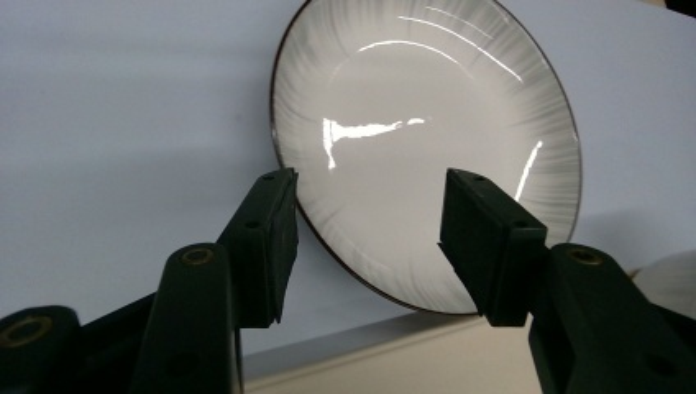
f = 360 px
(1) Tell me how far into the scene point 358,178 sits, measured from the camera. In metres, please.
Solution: That's 0.181 metres.
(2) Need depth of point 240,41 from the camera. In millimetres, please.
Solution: Maybe 180 millimetres.
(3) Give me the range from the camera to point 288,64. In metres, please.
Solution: 0.157 metres from the camera.
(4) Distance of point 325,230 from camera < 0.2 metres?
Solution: yes
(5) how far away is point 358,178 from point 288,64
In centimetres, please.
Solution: About 6.3 centimetres.
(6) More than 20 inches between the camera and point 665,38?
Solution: no
